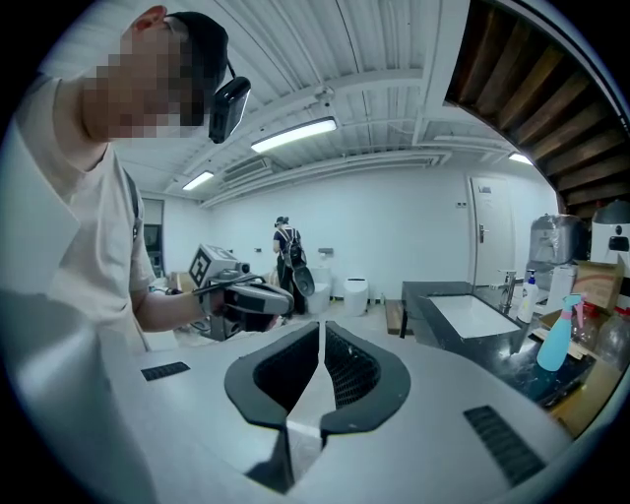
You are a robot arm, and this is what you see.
So how far away from us is the spot at pixel (321, 254) in this picture? I need it in meters. Roughly is fine. Leave out the unit.
2.9
Guess how far the person @ (286, 250) is from the lens. I need it in meters. Roughly is fine. Leave out the unit.
2.1
Which is nearer to us in this shot, the spot at pixel (258, 227) or the spot at pixel (333, 310)?
spot at pixel (333, 310)
Give me the depth of the spot at pixel (290, 281). I need it in meters. Roughly is fine. Leave out the unit.
2.2
Looking at this photo, what's the depth of the spot at pixel (284, 156)? I need it in meters. Roughly is fine. Leave out the unit.
2.5
